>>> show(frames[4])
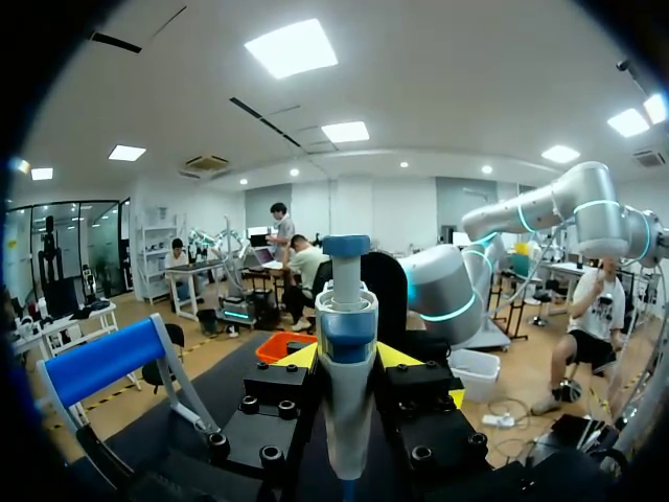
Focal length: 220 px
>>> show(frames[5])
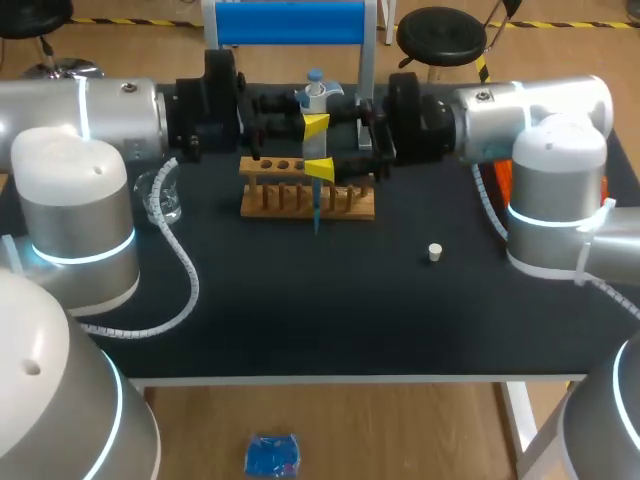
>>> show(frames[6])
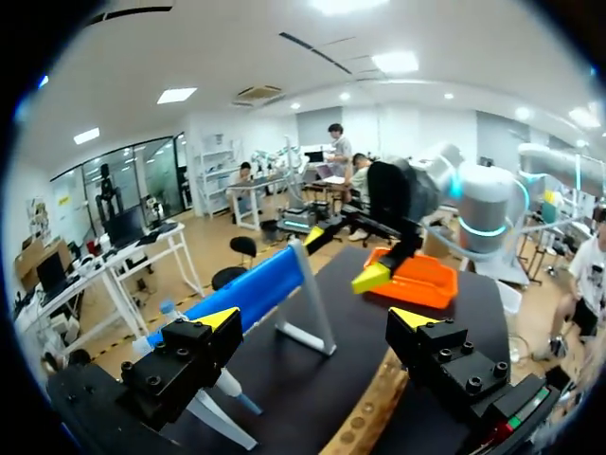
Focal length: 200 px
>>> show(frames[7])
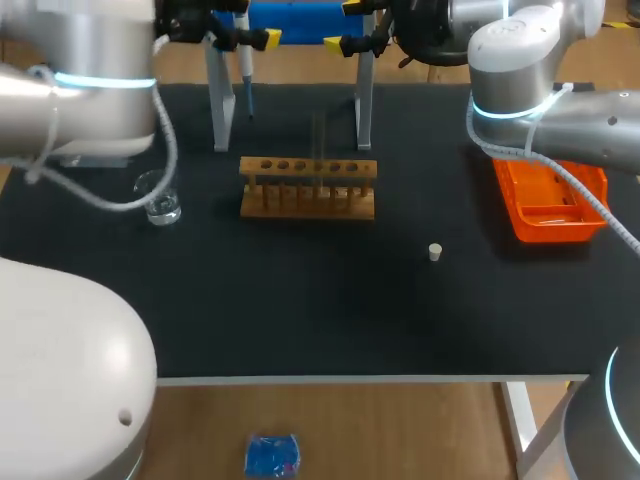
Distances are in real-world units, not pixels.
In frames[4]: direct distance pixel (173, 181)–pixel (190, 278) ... 2.85m
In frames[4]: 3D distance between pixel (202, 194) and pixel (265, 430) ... 5.95m
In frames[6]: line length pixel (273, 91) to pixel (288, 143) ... 1.67m
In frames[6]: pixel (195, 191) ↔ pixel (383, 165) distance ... 5.00m
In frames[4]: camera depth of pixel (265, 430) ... 0.06m
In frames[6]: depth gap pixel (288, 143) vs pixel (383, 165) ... 2.62m
